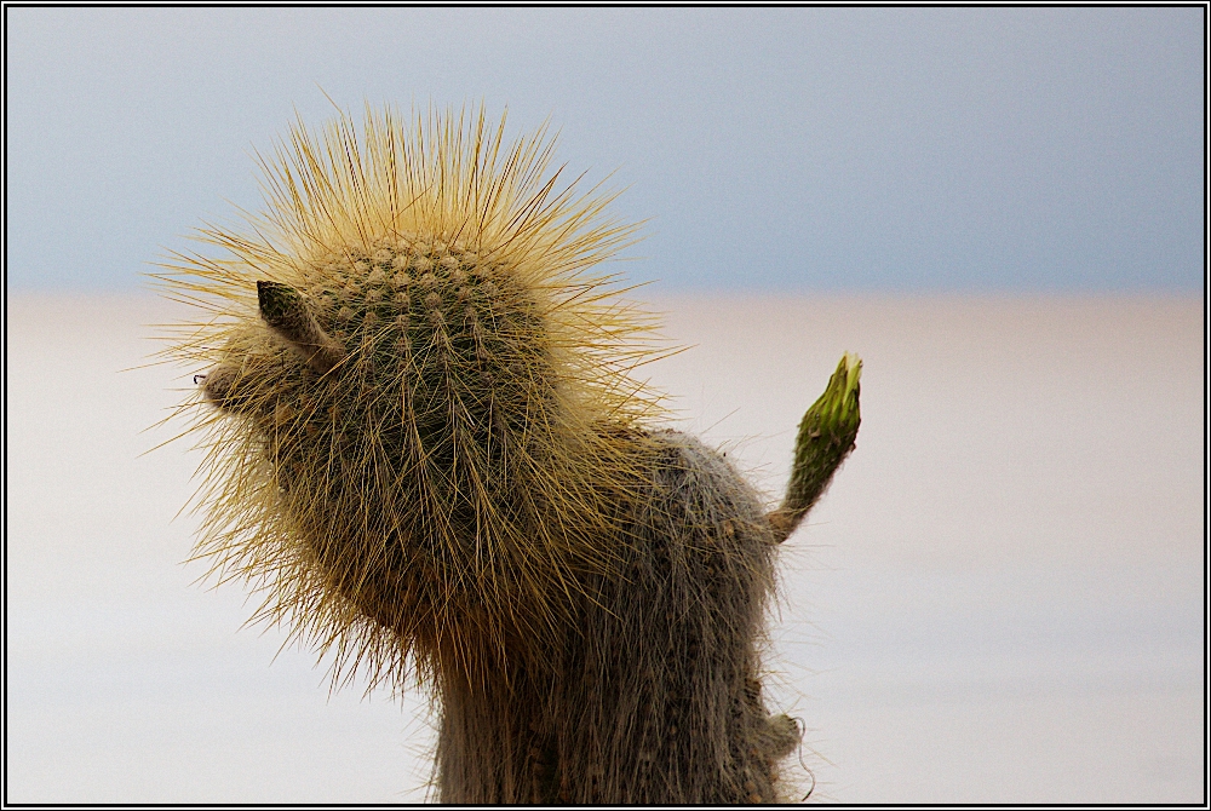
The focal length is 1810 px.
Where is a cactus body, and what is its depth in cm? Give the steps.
Pixel: (486, 470)
Opposite edges: (268, 165), (723, 799)
Span in pixels = √((723 - 268)² + (799 - 165)²) = 780 px
Actual span ≈ 45.0 cm
Depth = focal length · actual span / span in pixels = 1810 · 45.0 / 780 = 104.4 cm
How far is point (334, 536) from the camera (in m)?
1.006
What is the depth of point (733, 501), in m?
1.100
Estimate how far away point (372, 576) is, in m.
1.020
